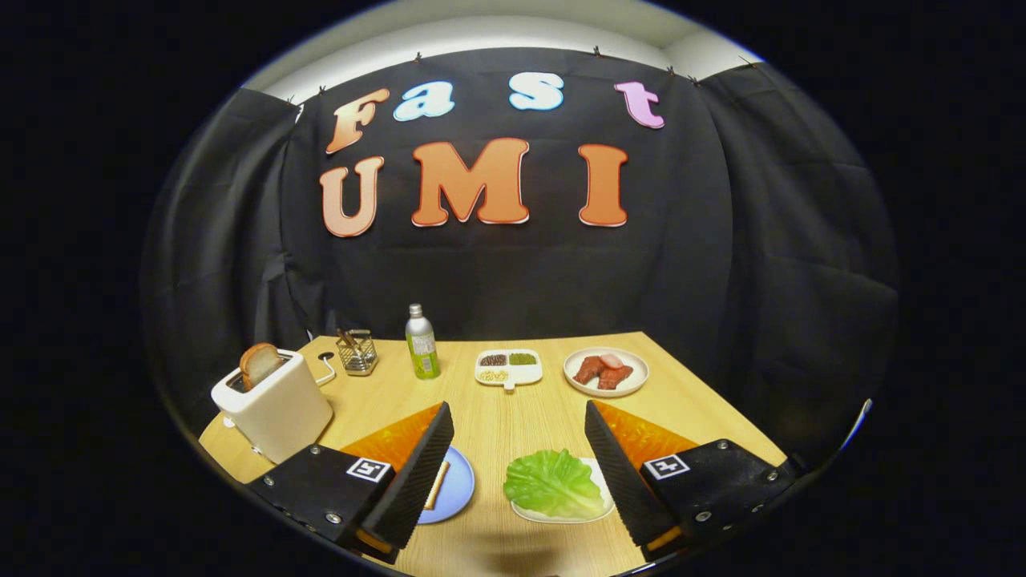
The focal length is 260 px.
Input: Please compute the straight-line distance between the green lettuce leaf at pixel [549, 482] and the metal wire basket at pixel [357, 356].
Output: 52.0 centimetres
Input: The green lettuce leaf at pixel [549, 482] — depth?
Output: 24.9 centimetres
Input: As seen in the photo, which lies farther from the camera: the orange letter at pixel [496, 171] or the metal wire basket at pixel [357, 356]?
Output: The orange letter
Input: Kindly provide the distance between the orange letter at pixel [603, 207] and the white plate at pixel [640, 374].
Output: 53.5 centimetres
